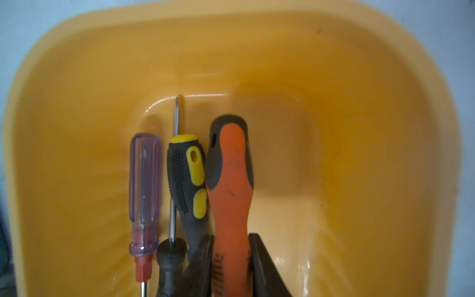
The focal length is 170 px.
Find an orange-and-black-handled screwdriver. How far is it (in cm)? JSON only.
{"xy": [228, 282], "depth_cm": 6.8}
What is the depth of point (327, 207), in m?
0.107
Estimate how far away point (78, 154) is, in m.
0.094
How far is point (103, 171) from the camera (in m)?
0.108
